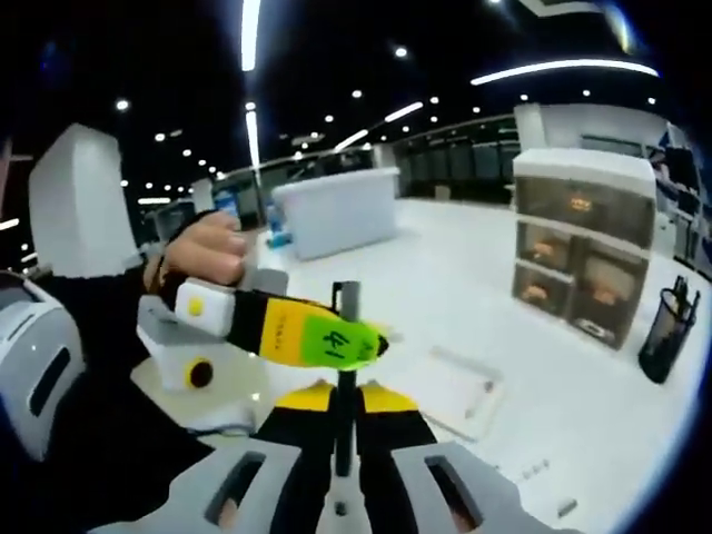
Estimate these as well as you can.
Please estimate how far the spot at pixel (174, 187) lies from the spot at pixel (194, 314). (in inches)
285.5
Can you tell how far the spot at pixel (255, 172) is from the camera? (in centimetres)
561.5
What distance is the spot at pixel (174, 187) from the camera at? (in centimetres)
487.6
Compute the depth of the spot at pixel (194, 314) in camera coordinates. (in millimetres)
92
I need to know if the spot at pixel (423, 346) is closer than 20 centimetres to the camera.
No.
